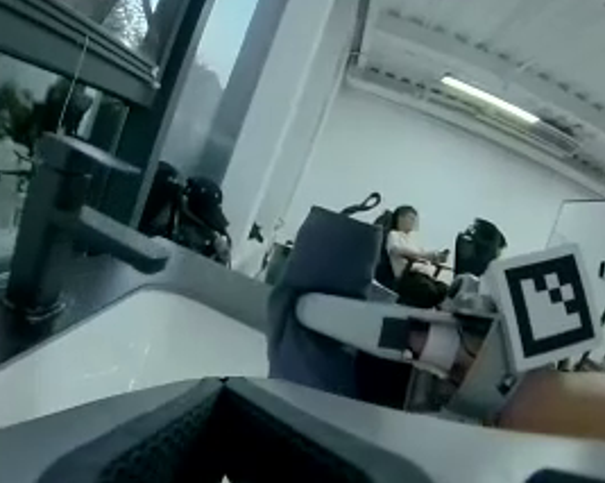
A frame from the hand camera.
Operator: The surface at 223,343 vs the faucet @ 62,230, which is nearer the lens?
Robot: faucet @ 62,230
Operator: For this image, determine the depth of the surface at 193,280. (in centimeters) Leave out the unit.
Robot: 58.0
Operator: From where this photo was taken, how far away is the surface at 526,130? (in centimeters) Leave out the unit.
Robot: 398.7
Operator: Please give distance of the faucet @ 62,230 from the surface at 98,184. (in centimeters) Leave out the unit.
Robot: 86.3
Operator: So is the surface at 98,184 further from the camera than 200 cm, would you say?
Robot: no
